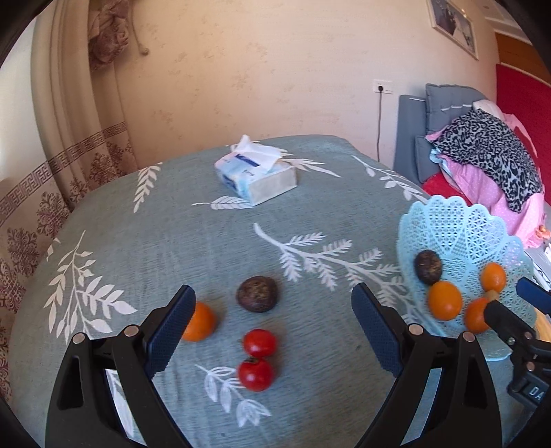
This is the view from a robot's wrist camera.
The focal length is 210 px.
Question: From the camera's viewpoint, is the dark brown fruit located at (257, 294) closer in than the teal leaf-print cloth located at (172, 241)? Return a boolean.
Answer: true

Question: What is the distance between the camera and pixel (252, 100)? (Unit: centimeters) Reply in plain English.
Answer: The camera depth at pixel (252, 100) is 95.3 centimetres.

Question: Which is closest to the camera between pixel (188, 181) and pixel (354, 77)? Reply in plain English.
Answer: Of pixel (354, 77) and pixel (188, 181), the one nearer the lens is pixel (188, 181).

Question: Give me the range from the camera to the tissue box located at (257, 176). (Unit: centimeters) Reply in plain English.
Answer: The z-distance from the camera to the tissue box located at (257, 176) is 31.2 centimetres.

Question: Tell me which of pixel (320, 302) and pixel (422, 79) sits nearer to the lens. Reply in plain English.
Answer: Out of pixel (320, 302) and pixel (422, 79), closest to the camera is pixel (320, 302).

